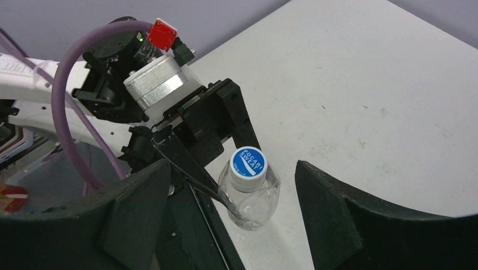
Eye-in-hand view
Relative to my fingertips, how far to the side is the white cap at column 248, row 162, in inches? right 0.5 in
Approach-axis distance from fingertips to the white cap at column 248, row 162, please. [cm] around 2.3 cm
